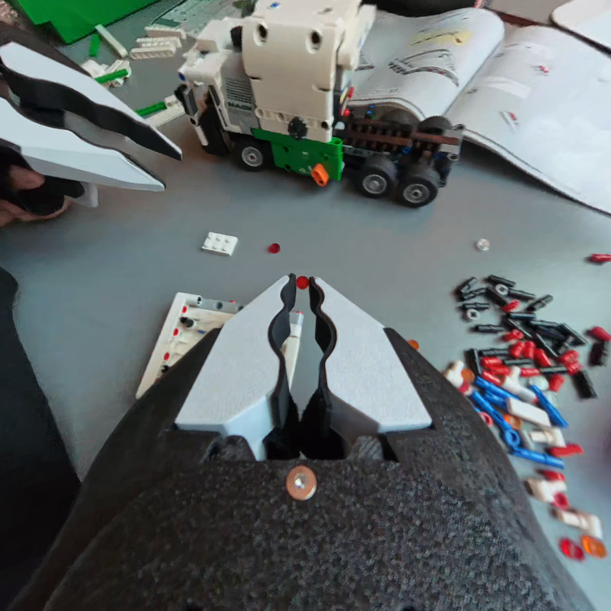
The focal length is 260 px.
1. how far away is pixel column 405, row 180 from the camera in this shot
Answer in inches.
7.4 in
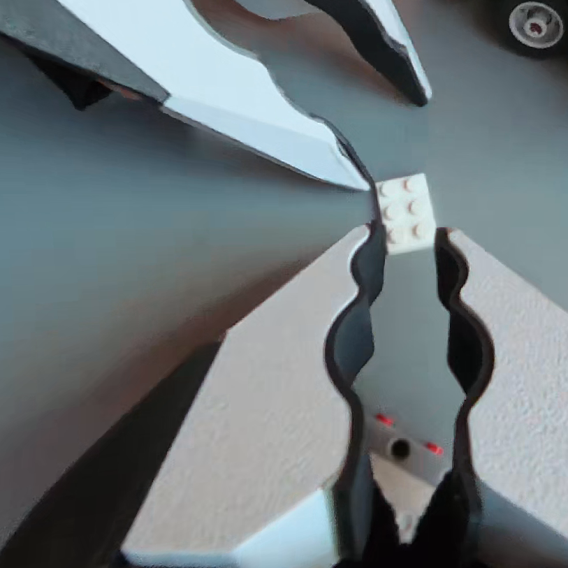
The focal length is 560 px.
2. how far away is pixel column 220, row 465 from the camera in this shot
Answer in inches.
3.0 in
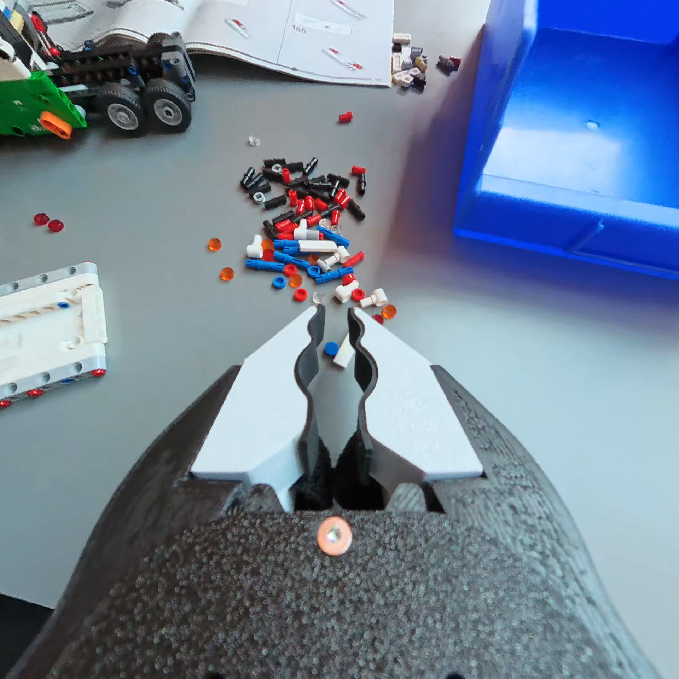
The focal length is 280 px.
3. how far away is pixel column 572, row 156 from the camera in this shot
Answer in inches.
8.5 in
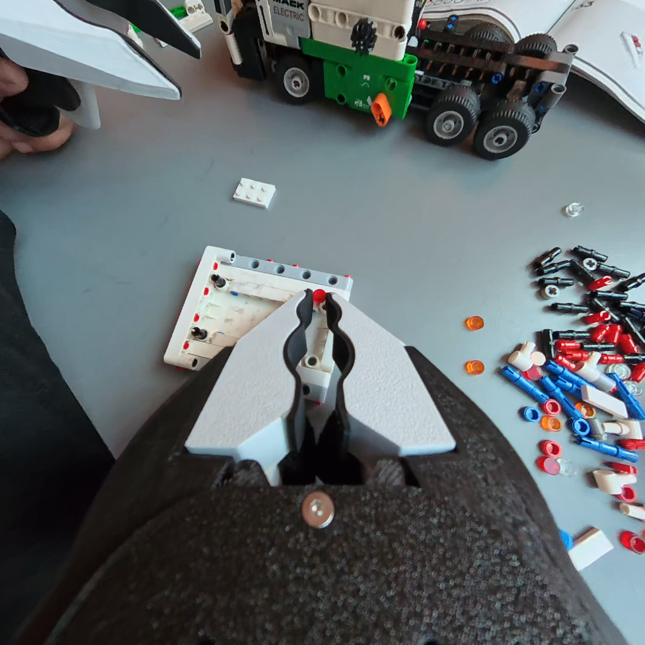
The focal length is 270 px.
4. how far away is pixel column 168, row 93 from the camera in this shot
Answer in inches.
5.2 in
